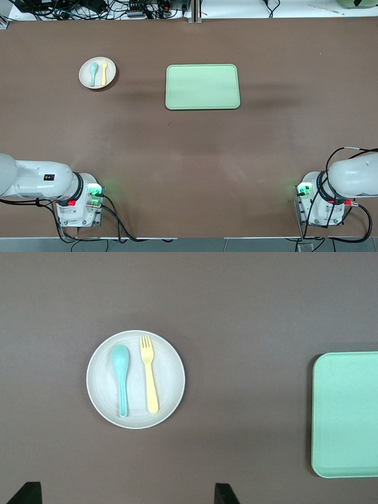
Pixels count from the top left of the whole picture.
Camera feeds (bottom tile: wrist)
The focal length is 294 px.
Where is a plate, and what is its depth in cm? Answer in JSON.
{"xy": [170, 380], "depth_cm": 60.3}
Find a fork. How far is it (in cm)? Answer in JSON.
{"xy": [149, 377], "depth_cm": 59.8}
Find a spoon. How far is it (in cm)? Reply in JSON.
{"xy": [121, 372], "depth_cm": 59.3}
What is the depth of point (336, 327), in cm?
60.2
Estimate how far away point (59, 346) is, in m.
0.60
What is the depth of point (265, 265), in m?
0.59
